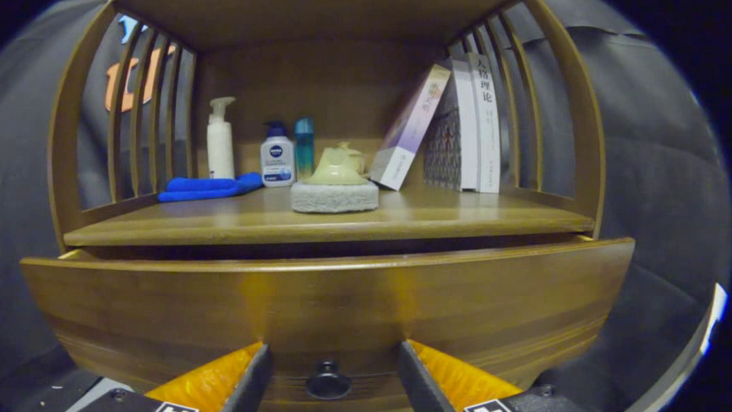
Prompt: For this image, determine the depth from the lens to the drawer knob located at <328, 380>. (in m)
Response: approx. 0.119 metres

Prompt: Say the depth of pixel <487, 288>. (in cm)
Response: approx. 14.2 centimetres

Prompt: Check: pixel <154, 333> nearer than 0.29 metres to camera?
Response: yes

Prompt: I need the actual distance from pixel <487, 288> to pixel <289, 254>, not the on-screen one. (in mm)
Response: approx. 121 millimetres

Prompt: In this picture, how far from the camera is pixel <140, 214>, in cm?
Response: approx. 22.9 centimetres

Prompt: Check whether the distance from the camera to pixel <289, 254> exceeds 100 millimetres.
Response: yes

